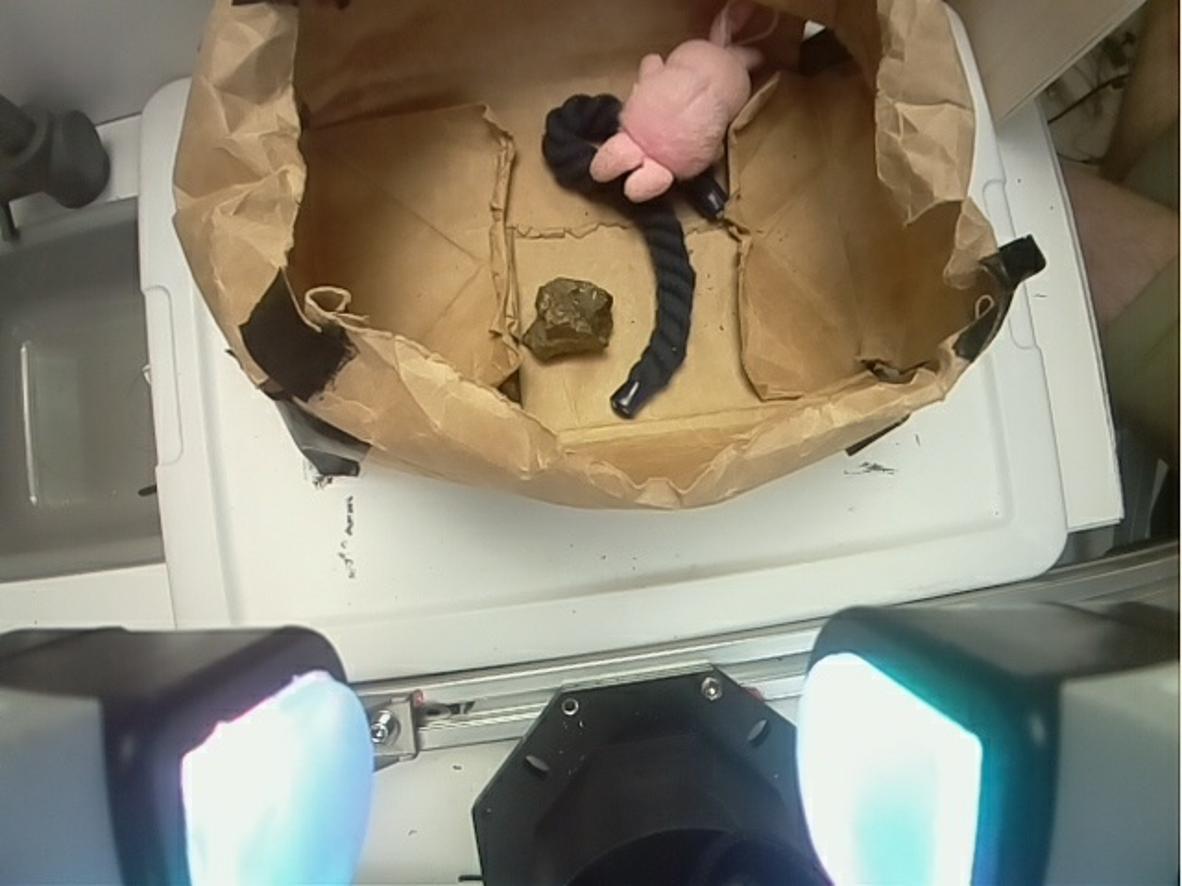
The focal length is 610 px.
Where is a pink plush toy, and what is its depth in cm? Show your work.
Position in the image: (687, 96)
Edges: (639, 75), (732, 120)
Size in the image = √((732 − 639)² + (120 − 75)²) = 103 px
Actual size ≈ 4.2 cm
Distance = focal length × actual size / size in the image = 610 × 4.2 / 103 = 24.9 cm
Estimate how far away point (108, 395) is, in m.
0.34
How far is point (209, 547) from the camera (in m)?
0.27
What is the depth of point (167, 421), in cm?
27.1
